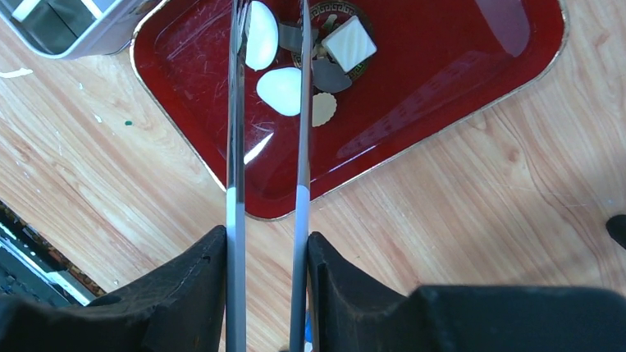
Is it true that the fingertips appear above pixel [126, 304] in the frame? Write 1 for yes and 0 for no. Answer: 1
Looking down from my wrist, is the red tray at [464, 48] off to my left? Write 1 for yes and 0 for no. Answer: 0
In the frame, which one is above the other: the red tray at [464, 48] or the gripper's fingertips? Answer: the red tray at [464, 48]
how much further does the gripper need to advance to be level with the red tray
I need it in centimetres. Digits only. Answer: 13.7
